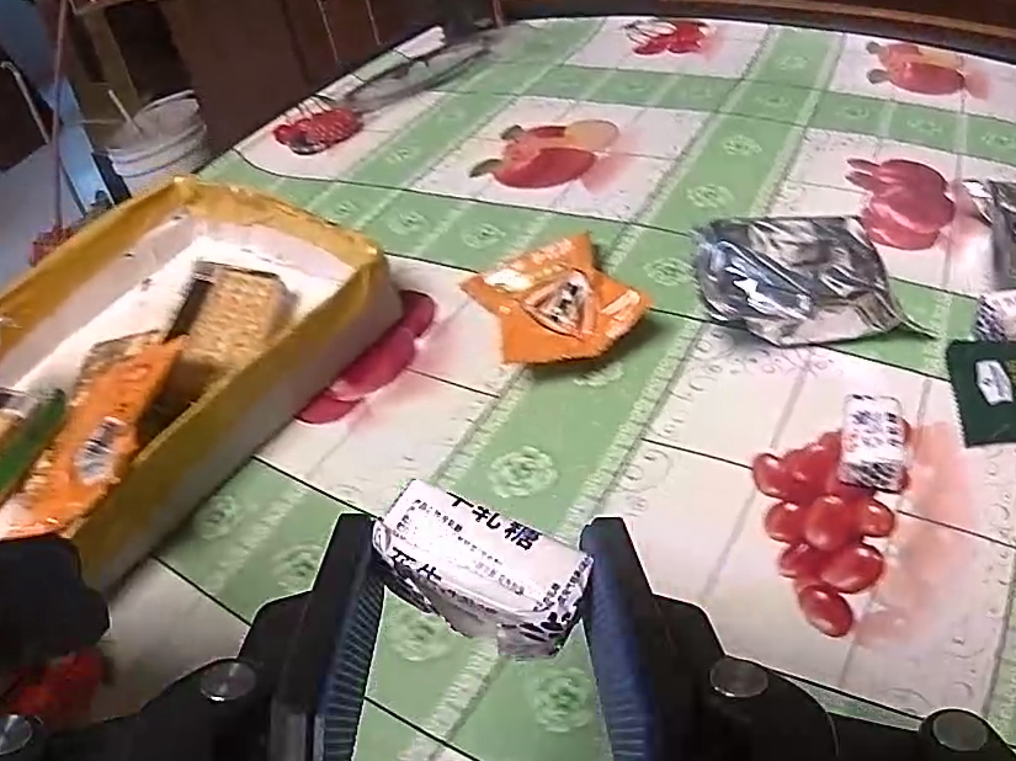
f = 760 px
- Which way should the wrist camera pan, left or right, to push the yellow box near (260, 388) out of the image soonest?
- Right.
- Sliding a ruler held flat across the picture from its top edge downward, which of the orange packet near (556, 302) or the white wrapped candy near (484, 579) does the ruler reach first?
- The orange packet.
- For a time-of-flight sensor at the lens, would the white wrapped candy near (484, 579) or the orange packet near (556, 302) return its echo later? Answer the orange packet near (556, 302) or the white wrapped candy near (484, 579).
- The orange packet.
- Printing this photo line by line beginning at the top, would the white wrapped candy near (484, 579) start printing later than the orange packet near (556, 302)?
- Yes.
